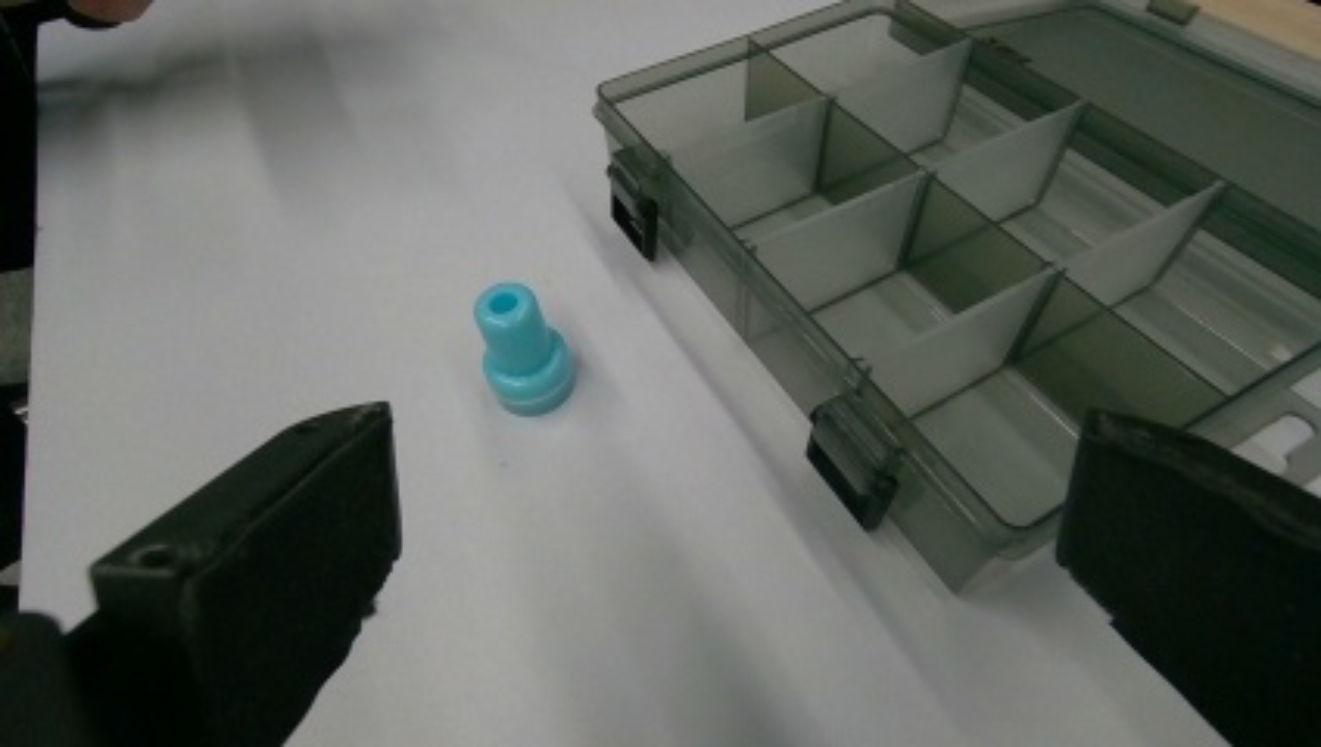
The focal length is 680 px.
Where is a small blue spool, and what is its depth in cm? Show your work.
Location: (524, 362)
Edges: (483, 296), (555, 405)
Apparent size = √((555 − 483)² + (405 − 296)²) = 131 px
True size ≈ 3.9 cm
Depth = focal length × true size / apparent size = 680 × 3.9 / 131 = 20.2 cm
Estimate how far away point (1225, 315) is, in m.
0.206
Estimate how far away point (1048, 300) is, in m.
0.180
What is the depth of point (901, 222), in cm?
21.1
